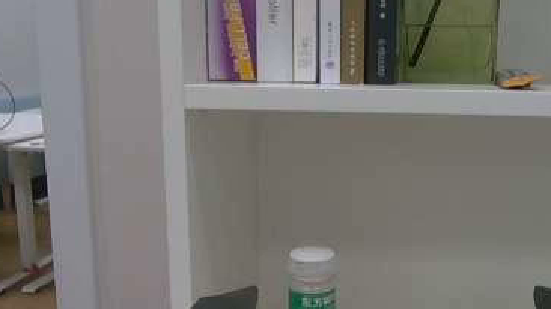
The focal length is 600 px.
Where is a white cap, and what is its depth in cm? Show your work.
Pixel: (312, 266)
Endpoints: (288, 264), (334, 264)
Span in the image = 334 - 288 = 46 px
Real span ~ 3.9 cm
Depth = focal length * real span / span in the image = 600 * 3.9 / 46 = 50.9 cm
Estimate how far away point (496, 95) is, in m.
0.446
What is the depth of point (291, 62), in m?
0.504
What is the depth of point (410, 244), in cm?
72.0
